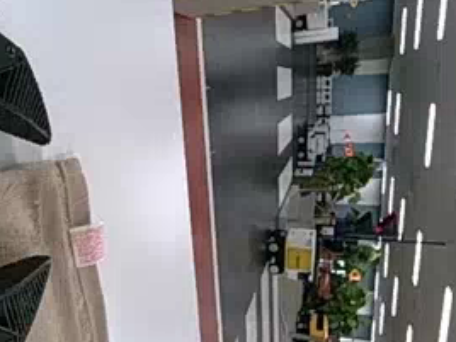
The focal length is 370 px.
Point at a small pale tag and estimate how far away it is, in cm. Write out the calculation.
Location: (87, 235)
Edges: (86, 226), (92, 263)
Size in the image = √((92 - 86)² + (263 - 226)²) = 37 px
Real size ≈ 2.4 cm
Depth = focal length · real size / size in the image = 370 · 2.4 / 37 = 24.0 cm
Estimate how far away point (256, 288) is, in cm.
492.6
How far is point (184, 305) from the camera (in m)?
0.410
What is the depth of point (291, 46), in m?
7.640
